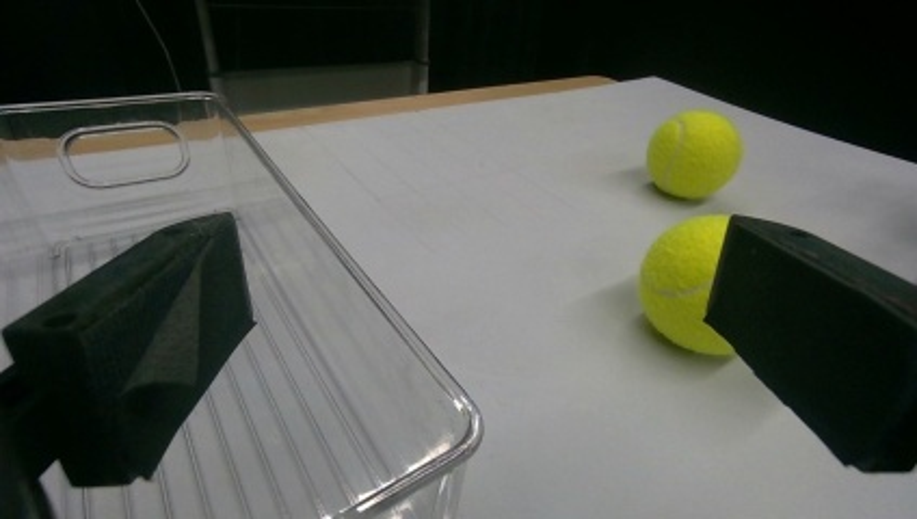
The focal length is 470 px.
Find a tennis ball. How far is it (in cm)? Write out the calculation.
Position in the image: (682, 254)
Endpoints: (682, 222), (686, 347)
Apparent size = sqrt((686 - 682)^2 + (347 - 222)^2) = 125 px
Actual size: about 5.9 cm
Distance from the camera = focal length * actual size / apparent size = 470 * 5.9 / 125 = 22.2 cm
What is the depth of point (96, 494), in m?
0.154
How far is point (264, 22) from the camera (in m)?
1.422
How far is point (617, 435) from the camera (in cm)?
18.9
